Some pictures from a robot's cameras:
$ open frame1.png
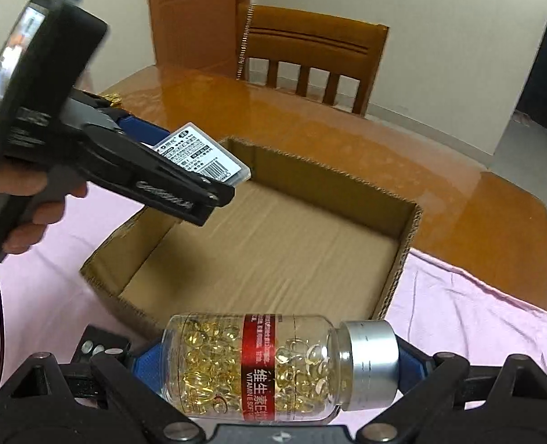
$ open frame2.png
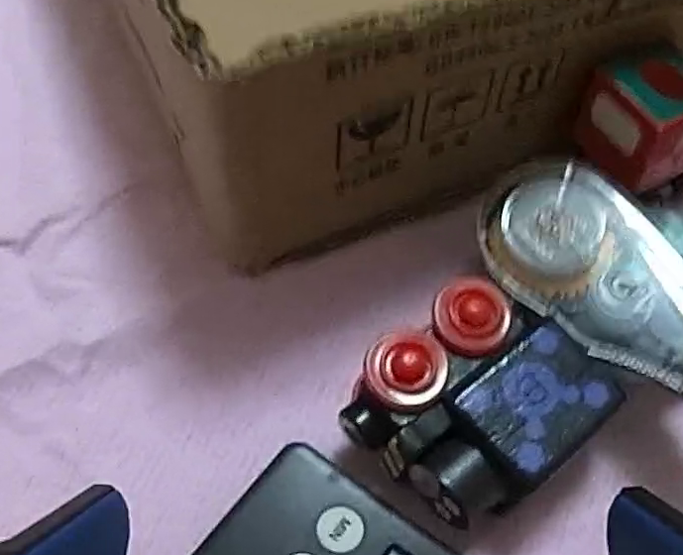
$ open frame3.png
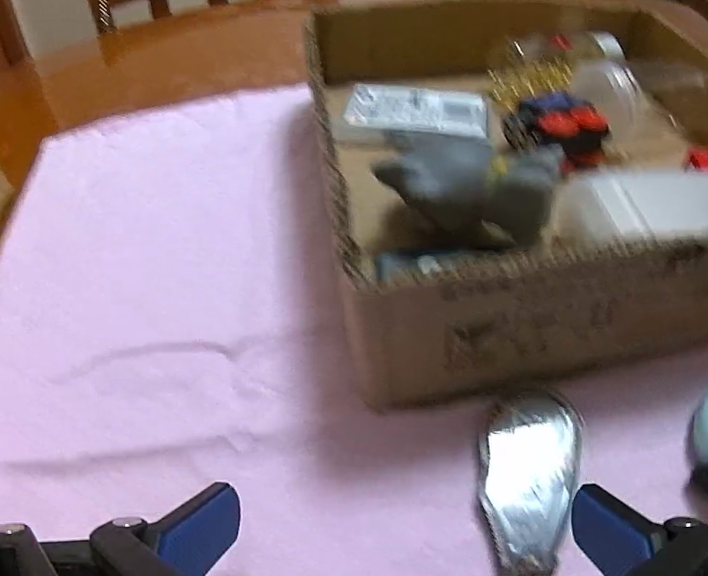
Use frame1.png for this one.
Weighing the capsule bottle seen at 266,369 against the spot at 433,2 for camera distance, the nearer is the capsule bottle seen at 266,369.
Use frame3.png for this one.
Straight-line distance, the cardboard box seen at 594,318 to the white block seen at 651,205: 2.5 inches.
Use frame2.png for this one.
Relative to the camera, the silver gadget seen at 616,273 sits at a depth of 6.8 inches.
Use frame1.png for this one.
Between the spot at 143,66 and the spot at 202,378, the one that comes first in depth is the spot at 202,378.
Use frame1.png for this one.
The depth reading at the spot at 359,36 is 28.3 inches.
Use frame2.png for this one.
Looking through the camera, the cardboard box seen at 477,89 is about 7.2 inches away.
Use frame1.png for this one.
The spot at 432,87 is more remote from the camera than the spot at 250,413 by 66.1 inches.
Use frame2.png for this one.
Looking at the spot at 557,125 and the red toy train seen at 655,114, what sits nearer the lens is the red toy train seen at 655,114.
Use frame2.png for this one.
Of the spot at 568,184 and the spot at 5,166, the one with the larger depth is the spot at 5,166.
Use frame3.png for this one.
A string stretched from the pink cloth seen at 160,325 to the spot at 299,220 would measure 3.6 inches.
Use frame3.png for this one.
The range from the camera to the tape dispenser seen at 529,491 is 6.9 inches.
